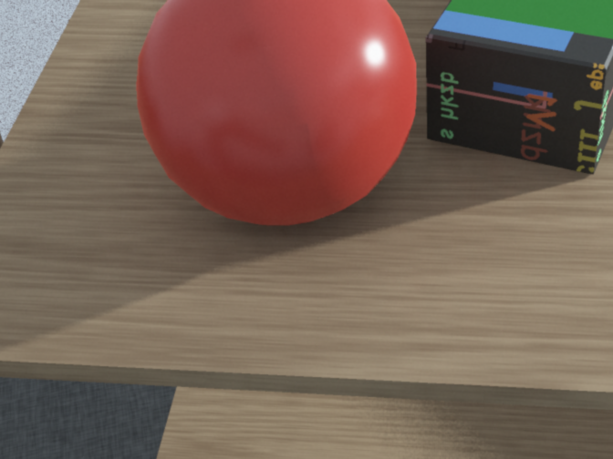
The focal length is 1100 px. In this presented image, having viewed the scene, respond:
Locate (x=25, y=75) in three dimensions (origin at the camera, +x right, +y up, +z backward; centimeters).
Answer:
(-64.5, 35.6, -254.0)

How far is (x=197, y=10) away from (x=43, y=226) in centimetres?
8.2

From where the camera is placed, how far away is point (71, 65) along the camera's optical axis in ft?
1.185

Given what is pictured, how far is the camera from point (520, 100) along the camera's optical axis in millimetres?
293

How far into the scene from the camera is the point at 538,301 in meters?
0.267

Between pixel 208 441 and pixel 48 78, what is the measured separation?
0.703ft

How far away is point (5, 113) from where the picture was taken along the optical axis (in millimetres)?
2434

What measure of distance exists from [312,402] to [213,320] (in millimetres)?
256

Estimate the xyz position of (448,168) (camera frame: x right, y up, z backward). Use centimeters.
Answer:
(4.0, 1.7, -30.7)

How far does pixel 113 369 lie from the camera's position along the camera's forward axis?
264 millimetres

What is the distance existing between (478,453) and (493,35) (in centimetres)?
25.3

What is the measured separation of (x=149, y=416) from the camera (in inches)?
31.48

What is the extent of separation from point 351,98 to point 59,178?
10.5cm

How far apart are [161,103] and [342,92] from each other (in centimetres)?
4.3

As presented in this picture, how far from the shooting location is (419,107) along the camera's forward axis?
32.8cm

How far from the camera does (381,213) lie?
0.969 ft

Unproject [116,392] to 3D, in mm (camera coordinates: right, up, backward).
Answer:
(-141, -121, -819)

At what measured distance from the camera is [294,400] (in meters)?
0.521
